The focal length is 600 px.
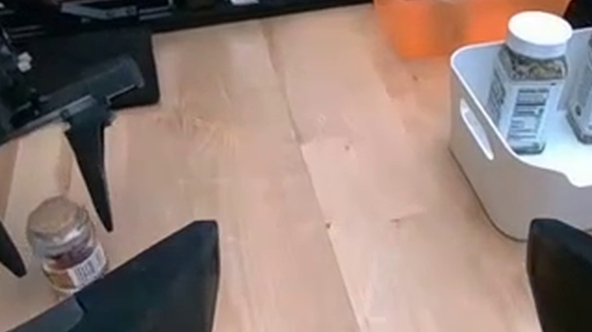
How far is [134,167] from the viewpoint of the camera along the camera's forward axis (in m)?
0.496

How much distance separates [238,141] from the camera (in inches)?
20.17

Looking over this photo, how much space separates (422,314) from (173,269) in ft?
1.068

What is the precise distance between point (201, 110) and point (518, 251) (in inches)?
11.54

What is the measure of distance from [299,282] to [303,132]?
15.2cm

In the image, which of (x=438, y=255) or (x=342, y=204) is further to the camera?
(x=342, y=204)

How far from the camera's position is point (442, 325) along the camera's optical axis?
379 millimetres

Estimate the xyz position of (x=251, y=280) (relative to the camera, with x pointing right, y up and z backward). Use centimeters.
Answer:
(-3.0, -7.7, -41.1)

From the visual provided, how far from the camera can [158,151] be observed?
0.508 m

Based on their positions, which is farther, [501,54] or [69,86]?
[501,54]

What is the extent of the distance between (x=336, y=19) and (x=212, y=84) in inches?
6.55

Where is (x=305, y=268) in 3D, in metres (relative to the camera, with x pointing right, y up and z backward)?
(0.007, -0.070, -0.416)

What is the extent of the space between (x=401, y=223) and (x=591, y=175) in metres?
0.157

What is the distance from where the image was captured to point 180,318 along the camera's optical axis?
8.7 centimetres

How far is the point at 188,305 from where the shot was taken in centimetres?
8.9

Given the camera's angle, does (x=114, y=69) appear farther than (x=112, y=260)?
No

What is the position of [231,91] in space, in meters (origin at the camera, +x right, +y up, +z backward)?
(-0.060, 0.069, -0.562)

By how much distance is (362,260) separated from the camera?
1.369 ft

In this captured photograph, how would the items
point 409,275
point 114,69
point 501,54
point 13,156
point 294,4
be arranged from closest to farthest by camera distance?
point 114,69 < point 409,275 < point 501,54 < point 13,156 < point 294,4

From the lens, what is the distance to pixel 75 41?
0.608 meters

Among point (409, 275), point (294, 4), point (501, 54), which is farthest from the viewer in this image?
point (294, 4)

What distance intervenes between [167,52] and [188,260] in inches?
21.76

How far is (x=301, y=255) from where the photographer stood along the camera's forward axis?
1.391ft
